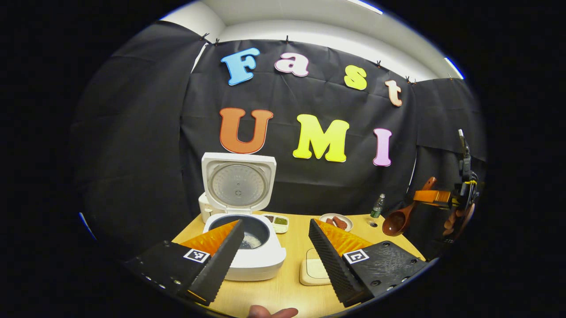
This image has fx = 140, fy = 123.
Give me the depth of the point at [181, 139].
around 0.638 m
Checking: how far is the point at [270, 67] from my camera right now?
around 0.735 m
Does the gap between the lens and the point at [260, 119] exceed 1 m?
no
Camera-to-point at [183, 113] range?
around 0.606 m
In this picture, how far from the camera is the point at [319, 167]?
around 0.864 m
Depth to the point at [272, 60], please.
around 0.725 m
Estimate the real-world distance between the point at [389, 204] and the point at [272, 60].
around 1.462 m
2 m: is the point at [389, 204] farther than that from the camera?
no
